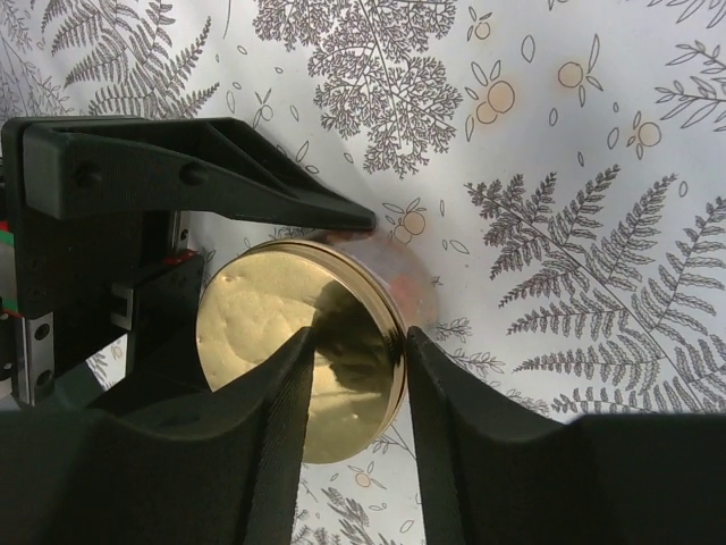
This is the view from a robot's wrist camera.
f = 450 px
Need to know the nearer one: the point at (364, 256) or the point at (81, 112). the point at (364, 256)
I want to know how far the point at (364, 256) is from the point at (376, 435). approximately 6.9 cm
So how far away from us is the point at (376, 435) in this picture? approximately 15.0 cm
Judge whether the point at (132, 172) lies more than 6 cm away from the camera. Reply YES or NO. YES
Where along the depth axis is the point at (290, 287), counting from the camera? approximately 14.8 cm
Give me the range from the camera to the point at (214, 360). approximately 17.1 cm
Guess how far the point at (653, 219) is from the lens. approximately 15.8 cm
